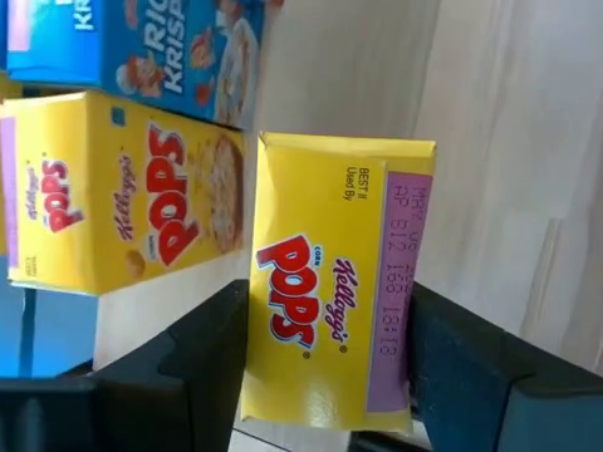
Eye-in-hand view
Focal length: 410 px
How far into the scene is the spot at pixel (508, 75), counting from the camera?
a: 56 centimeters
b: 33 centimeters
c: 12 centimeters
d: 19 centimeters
b
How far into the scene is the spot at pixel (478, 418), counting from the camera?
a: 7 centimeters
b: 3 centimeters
a
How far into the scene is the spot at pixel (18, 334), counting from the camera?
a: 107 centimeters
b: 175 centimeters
b
